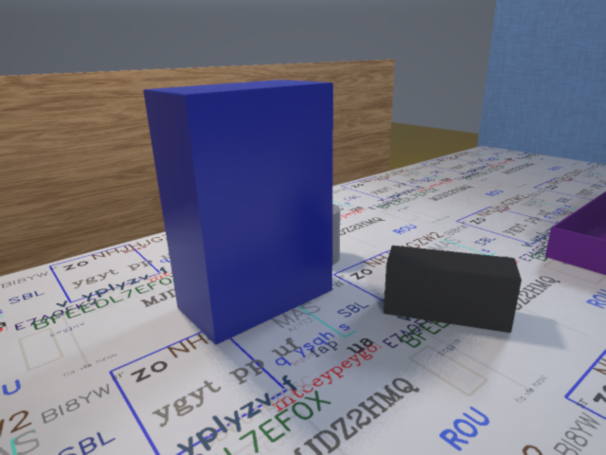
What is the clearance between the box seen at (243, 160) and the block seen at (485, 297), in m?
0.05
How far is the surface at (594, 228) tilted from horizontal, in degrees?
1
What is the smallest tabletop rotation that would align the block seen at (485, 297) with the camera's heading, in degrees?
72
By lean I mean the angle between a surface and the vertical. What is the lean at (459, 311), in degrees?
0
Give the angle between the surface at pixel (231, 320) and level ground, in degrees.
90
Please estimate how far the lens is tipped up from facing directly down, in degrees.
68
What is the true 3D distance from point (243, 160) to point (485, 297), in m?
0.23
